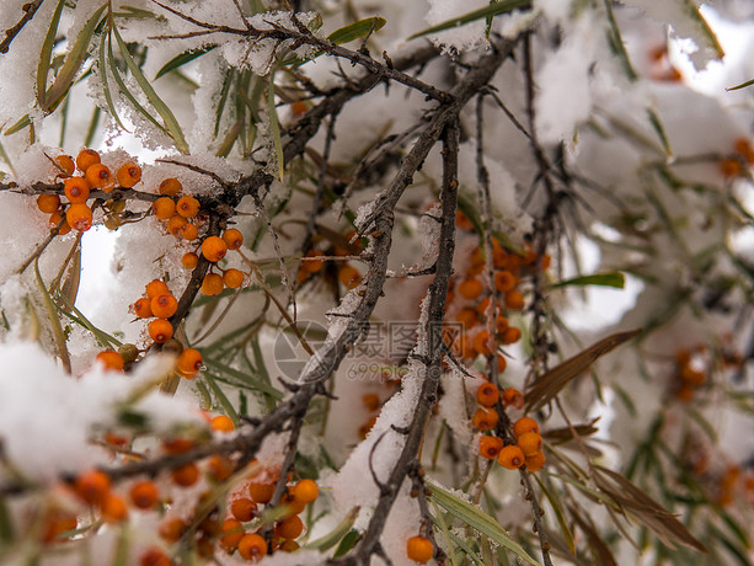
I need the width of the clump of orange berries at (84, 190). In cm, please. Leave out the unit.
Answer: 2.6
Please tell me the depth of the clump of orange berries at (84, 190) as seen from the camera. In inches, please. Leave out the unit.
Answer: 9.8
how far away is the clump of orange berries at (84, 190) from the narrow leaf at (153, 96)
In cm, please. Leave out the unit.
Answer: 4.6
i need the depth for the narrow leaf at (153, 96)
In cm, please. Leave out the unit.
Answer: 27.5
